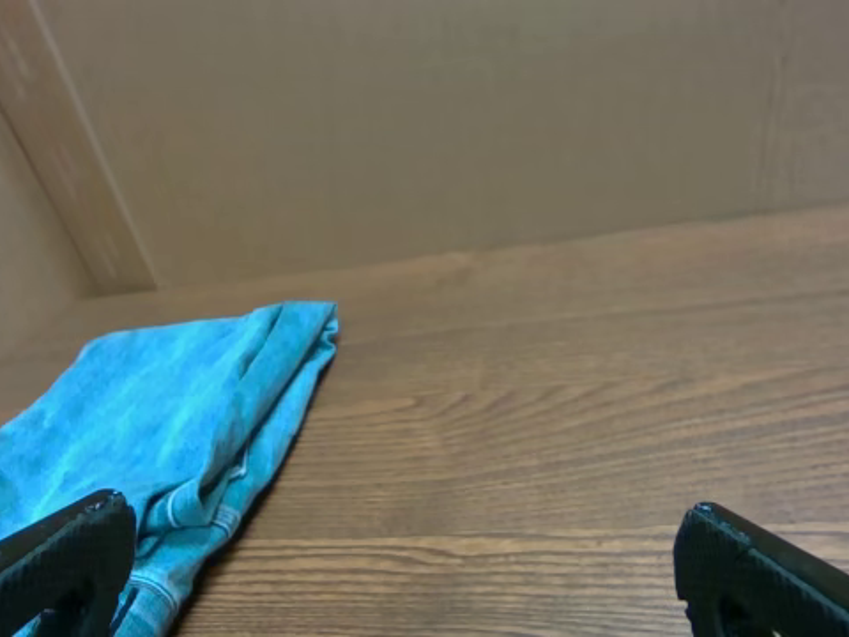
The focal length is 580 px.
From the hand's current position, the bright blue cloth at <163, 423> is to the left.
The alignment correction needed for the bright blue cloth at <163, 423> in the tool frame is 6.4 inches left and 6.1 inches down.
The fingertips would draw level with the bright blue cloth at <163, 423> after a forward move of 9.3 inches.
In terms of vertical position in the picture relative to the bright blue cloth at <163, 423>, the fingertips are further down.
